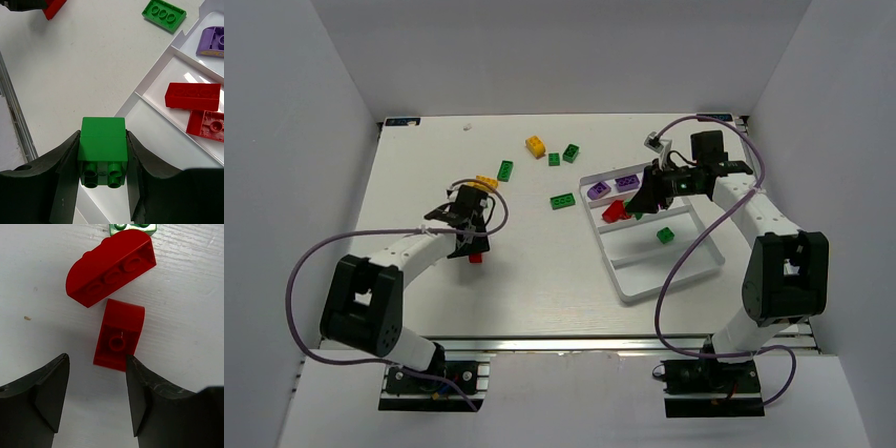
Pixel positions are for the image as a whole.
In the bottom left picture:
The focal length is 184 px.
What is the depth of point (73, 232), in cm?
14.2
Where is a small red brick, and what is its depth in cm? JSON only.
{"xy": [118, 336], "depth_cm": 14.7}
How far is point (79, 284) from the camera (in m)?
0.124
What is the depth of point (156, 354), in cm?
17.4
